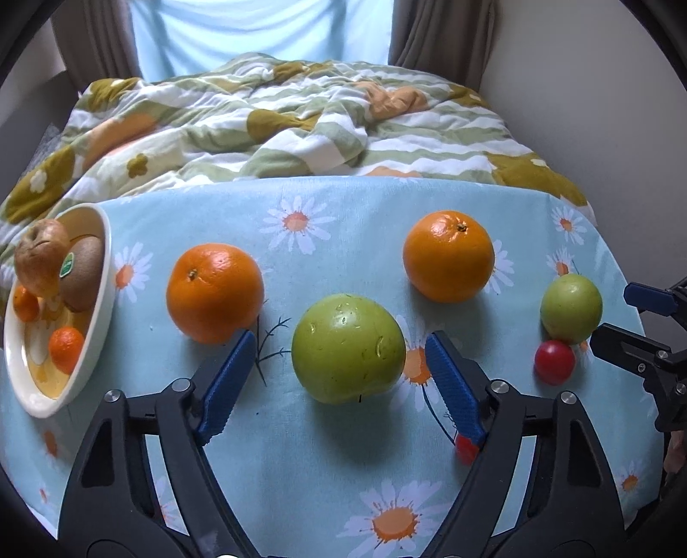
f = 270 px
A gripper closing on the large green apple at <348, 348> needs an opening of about five centimetres.
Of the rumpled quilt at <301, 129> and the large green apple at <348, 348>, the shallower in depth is the large green apple.
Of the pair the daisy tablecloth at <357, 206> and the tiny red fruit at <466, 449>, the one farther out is the daisy tablecloth.
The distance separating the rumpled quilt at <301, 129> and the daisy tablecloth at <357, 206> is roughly thirty-five centimetres.
